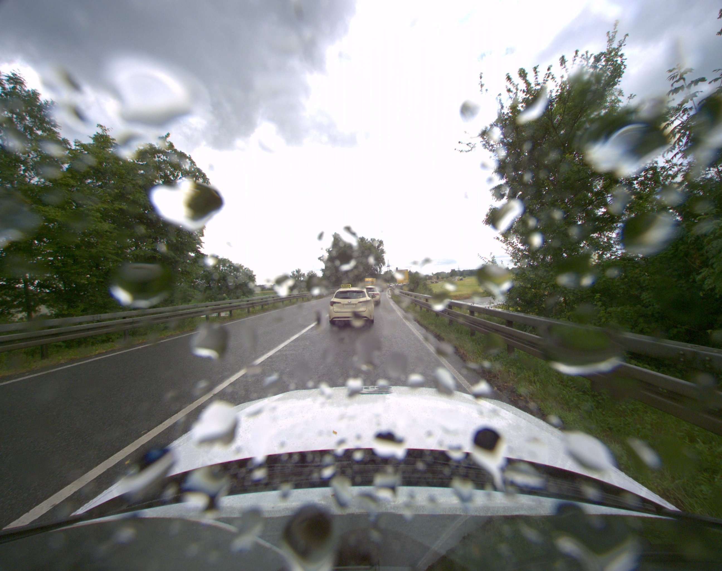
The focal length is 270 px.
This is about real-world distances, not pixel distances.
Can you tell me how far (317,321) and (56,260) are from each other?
8.94 metres

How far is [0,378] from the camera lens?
4.83 meters

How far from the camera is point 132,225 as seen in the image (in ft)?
38.2

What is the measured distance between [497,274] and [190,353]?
8761 mm

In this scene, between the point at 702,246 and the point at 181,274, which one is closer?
the point at 702,246

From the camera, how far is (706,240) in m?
3.98

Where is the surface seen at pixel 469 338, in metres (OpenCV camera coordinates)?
(2.52, 1.30, 6.58)

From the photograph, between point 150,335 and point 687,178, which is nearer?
point 687,178

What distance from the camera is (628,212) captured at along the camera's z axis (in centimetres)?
509

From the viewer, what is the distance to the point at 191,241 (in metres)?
12.6

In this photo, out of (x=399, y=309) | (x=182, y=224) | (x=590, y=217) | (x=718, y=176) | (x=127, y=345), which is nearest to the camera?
(x=718, y=176)

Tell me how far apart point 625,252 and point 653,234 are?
0.52m

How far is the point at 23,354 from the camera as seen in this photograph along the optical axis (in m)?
7.00

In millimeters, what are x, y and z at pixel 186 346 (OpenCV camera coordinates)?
(-4700, 1633, 7085)

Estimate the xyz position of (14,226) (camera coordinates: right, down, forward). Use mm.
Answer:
(-11026, -1763, 8475)

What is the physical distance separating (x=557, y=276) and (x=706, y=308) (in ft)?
7.82

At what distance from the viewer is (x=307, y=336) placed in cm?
825

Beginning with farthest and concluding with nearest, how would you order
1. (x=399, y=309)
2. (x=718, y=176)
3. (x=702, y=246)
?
(x=399, y=309) → (x=718, y=176) → (x=702, y=246)

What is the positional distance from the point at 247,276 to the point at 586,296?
53.0 meters

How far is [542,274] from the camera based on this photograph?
737cm

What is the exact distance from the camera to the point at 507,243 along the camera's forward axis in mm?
8589

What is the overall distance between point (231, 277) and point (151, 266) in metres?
34.9

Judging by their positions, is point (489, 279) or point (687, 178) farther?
point (489, 279)
